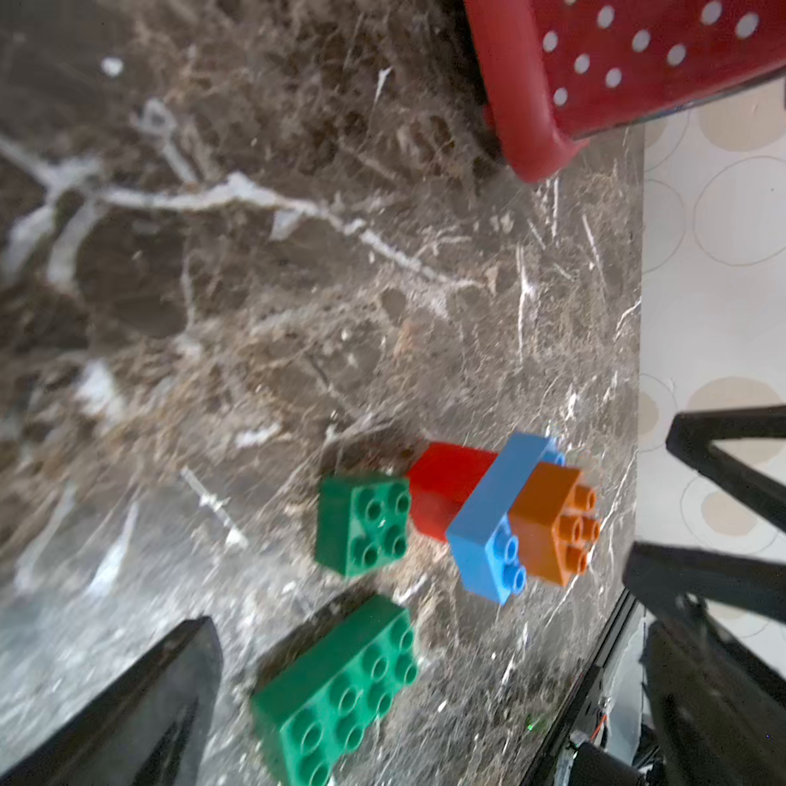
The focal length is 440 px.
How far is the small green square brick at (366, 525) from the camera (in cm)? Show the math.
Actual size ≈ 3.6 cm
Edges: (318, 522), (408, 528)
Size in the image = √((408 − 318)² + (528 − 522)²) = 90 px
Distance = focal length × actual size / size in the image = 440 × 3.6 / 90 = 17.6 cm
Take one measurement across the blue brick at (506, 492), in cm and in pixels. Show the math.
Actual size ≈ 6.9 cm
Edges: (474, 593), (526, 433)
Size in the image = √((526 − 474)² + (593 − 433)²) = 168 px
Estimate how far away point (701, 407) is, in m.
0.554
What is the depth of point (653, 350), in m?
0.574
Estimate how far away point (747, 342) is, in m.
0.512
